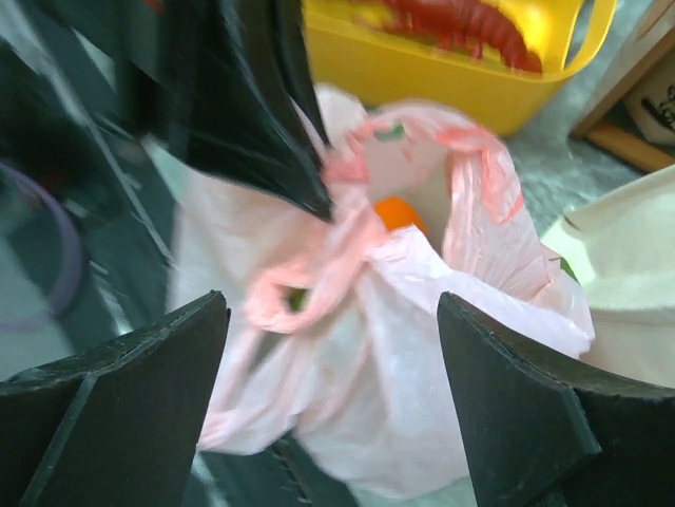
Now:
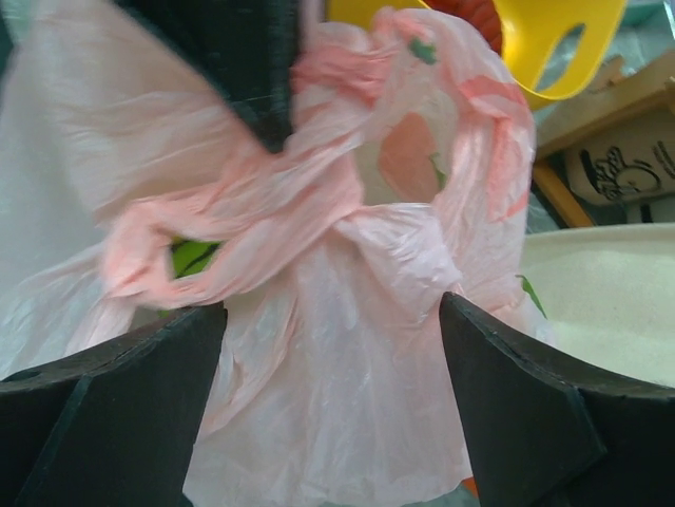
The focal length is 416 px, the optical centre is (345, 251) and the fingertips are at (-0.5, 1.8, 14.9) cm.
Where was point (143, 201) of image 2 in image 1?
[268, 270]
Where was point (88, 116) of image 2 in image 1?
[230, 230]
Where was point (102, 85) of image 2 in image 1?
[233, 211]
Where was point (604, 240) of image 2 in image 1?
[662, 184]
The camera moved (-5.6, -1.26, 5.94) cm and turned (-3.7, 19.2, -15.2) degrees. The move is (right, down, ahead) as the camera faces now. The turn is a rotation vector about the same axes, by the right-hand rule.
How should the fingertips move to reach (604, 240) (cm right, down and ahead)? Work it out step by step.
Same point in image 1: (662, 184)
Lens distortion: small
With the camera's turn undone = (662, 184) rotated by (3.7, -19.2, 15.2) degrees = (491, 225)
Disparity in x = 491 - 604 = -113 px
Pixels from centre = 491 - 345 = 146 px
Depth = (focal length × move right - pixels from centre × move ahead) / disparity = (416 × (-5.6) - 146 × 5.94) / (-113) = (-2329.6 - 867.24) / (-113) = -3196.84 / (-113) = 28.3 cm
Right of the camera ≈ 17.9 cm
Down from the camera ≈ -0.8 cm
From the fingertips = (right, down, depth) - fingertips = (17.9, -0.8, 28.3) - (-0.5, 1.8, 14.9) = (18.4, -2.6, 13.4) cm
Would closing now pinch that exact spot? no
